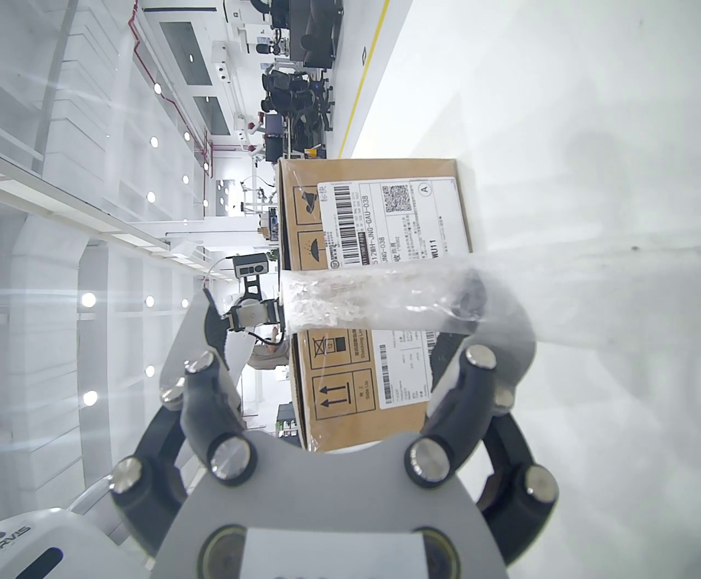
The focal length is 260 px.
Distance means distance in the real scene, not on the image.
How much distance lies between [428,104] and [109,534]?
77.8 centimetres

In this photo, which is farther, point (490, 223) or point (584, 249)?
point (490, 223)

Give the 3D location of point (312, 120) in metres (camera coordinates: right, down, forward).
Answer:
(-0.440, -2.702, 4.345)

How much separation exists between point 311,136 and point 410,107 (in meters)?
5.019

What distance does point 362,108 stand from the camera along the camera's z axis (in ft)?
8.421

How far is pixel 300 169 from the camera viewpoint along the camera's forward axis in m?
0.218

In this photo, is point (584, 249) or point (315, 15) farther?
point (315, 15)

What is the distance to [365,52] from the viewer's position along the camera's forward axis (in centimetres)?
238.8

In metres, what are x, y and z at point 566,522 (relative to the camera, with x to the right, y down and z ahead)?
(0.151, 0.160, 0.148)

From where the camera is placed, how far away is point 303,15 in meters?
3.089

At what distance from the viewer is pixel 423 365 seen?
0.724 ft

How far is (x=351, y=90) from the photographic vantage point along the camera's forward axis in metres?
2.952

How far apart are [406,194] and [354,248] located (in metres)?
0.069

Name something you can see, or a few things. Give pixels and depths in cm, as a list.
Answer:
- white shipping label (404, 219): 22.4 cm

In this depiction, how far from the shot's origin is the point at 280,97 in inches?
154.12

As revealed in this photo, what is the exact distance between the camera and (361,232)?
218 mm

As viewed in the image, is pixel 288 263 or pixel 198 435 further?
pixel 288 263

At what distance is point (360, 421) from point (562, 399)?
5.52 inches
